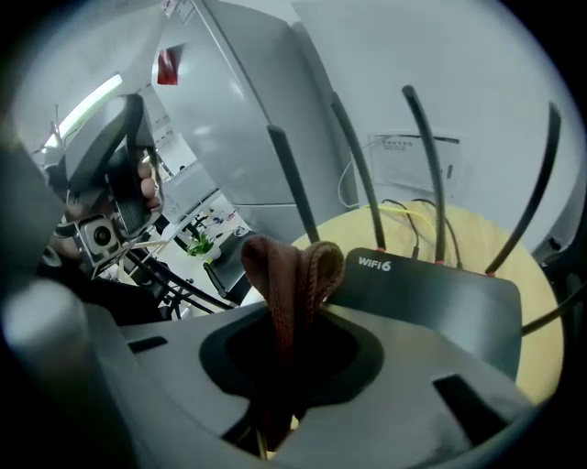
From the viewpoint of this photo, point x=274, y=297 is 81 millimeters away.
From the viewpoint of this photo, point x=364, y=210 is 293 millimeters away.
From the viewpoint of this photo, point x=337, y=159 is 759 millimeters away.
From the viewpoint of this photo, point x=223, y=158 is 483 millimeters away.
